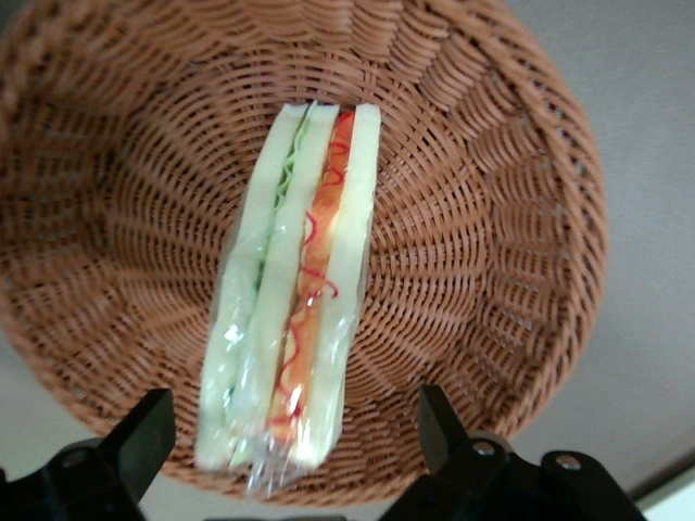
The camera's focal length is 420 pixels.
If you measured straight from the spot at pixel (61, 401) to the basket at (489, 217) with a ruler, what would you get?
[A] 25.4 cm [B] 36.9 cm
A
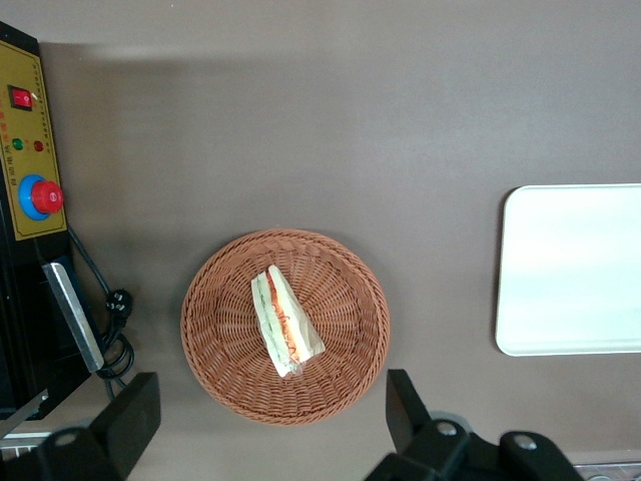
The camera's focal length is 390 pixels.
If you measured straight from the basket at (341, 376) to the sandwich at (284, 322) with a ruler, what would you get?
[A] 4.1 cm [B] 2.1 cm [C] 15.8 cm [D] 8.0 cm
C
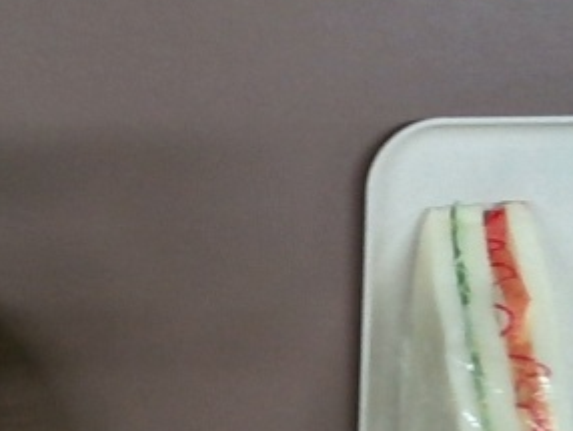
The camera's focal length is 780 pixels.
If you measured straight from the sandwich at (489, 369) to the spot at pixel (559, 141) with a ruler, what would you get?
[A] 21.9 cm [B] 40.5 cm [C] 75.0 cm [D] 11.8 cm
D
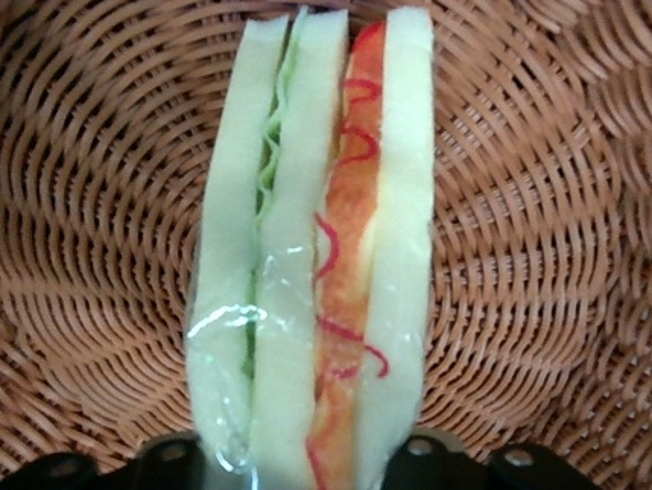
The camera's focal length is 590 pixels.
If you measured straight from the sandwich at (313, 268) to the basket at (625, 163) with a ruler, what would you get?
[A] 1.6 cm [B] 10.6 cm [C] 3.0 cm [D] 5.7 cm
B
